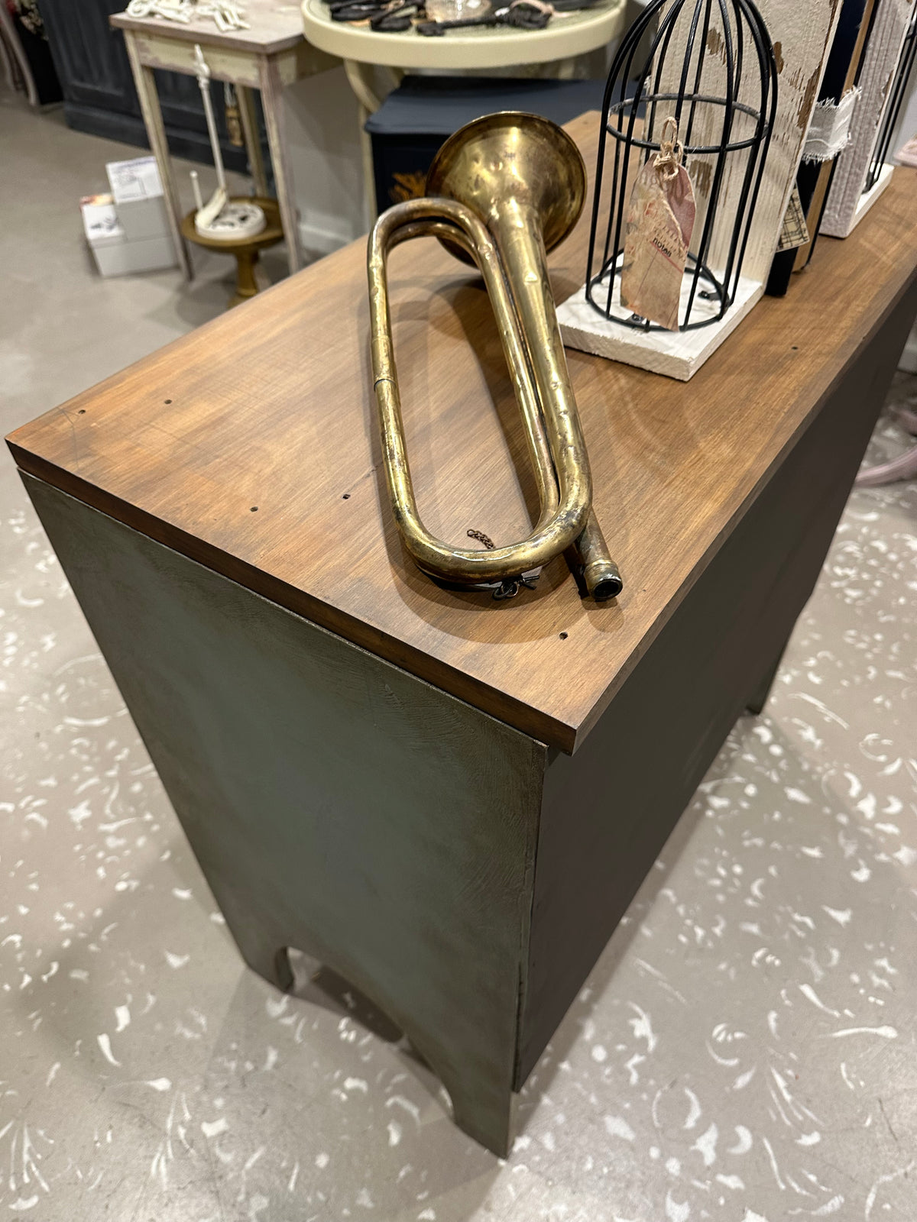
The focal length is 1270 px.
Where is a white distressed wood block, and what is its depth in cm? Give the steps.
Location: (653, 342)
Opposite edges: (565, 337), (741, 321)
Span in the image = sqrt((741 - 565)^2 + (337 - 321)^2) = 177 px
True span: about 14.1 cm
Depth = focal length * true span / span in the image = 1270 * 14.1 / 177 = 101.2 cm
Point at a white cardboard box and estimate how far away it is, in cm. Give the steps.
Location: (119, 241)
Opposite edges: (79, 208), (173, 266)
Span in the image = sqrt((173 - 79)^2 + (266 - 208)^2) = 110 px
True span: about 24.2 cm
Depth = focal length * true span / span in the image = 1270 * 24.2 / 110 = 279.4 cm
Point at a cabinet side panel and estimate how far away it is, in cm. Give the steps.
Location: (328, 794)
Opposite edges: (30, 476), (513, 1068)
Span in the image = sqrt((513 - 30)^2 + (1068 - 476)^2) = 764 px
True span: about 59.7 cm
Depth = focal length * true span / span in the image = 1270 * 59.7 / 764 = 99.2 cm
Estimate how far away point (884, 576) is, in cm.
195.5
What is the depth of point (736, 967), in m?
1.45
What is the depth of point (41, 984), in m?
1.44
